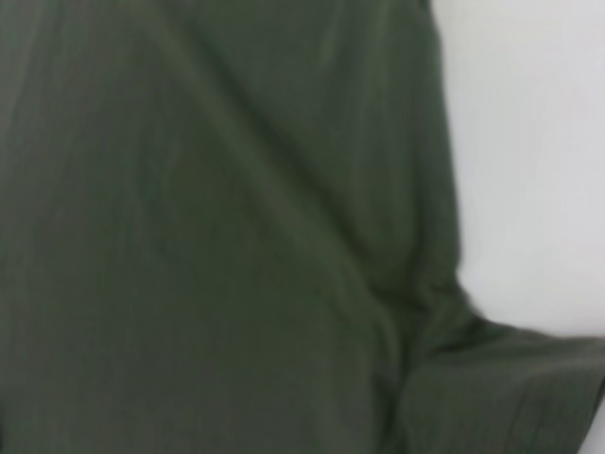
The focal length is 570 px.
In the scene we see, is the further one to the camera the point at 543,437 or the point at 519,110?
the point at 519,110

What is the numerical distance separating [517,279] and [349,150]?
122mm

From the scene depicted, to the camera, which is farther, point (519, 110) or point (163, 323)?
point (163, 323)

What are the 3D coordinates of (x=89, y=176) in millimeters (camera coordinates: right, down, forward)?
(-178, -43, 469)

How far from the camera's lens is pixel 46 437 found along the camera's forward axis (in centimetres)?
40.6

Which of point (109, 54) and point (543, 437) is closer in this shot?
point (543, 437)

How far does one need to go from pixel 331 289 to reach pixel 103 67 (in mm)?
318

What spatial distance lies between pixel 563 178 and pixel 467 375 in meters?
0.107

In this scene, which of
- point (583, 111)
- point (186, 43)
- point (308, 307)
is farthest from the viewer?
point (186, 43)

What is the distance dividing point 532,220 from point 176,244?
23.3 centimetres

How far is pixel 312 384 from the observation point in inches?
12.36

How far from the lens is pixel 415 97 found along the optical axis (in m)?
0.328

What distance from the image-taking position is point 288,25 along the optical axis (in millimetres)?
405

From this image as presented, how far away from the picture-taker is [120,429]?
374mm

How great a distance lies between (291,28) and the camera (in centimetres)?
40.2

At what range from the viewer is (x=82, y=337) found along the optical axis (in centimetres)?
41.8

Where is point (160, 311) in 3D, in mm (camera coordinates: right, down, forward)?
(-100, 56, 388)

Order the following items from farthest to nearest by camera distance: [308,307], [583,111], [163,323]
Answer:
[163,323] → [308,307] → [583,111]

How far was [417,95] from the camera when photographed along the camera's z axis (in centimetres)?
32.7

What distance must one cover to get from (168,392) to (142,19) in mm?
317

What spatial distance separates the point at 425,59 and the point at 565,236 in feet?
0.420

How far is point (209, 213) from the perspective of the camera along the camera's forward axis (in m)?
0.388

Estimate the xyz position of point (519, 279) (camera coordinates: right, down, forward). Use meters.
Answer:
(0.102, 0.024, 0.279)
